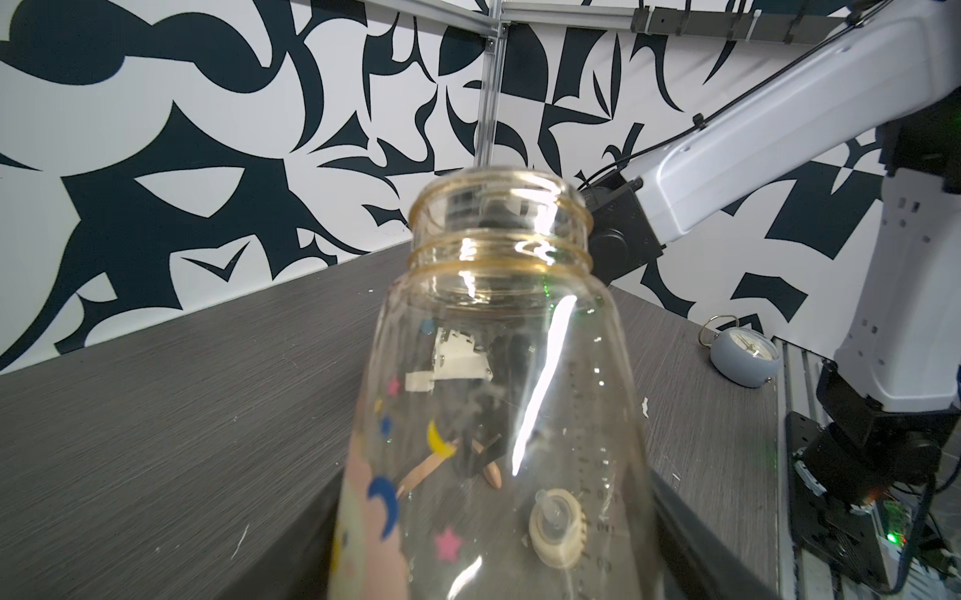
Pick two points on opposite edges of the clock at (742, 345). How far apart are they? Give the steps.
True size ≈ 8.6 cm
Edge pixels: (723, 374), (753, 330)
Apparent size = sqrt((753 - 723)^2 + (374 - 330)^2) = 53 px
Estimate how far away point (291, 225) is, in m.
0.574
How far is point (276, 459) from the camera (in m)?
0.326
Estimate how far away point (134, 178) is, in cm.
40.7
